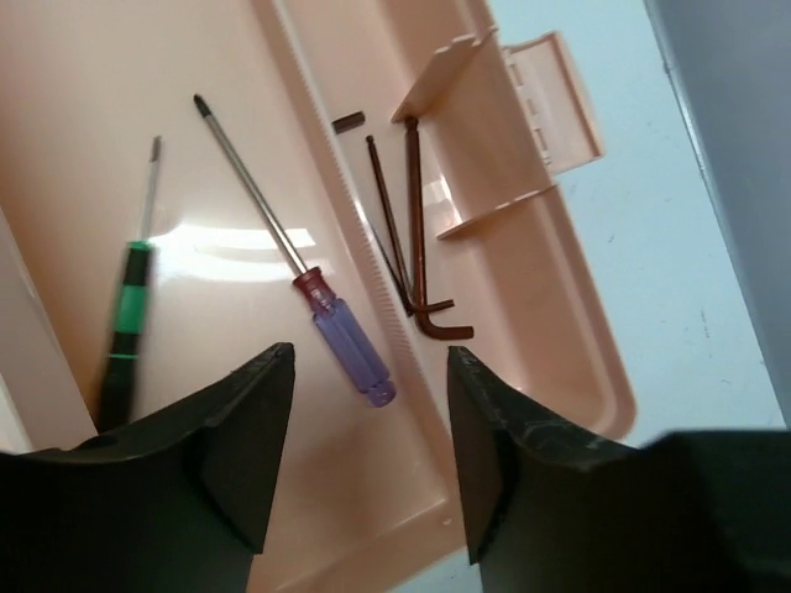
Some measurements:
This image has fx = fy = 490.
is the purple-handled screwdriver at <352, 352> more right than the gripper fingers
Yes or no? no
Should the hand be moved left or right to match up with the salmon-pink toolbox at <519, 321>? right
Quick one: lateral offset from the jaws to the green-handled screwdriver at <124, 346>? 4.3 in to the left
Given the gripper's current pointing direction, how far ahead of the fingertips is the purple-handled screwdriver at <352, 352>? 1.8 in
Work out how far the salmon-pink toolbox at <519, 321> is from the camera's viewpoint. 15.0 in
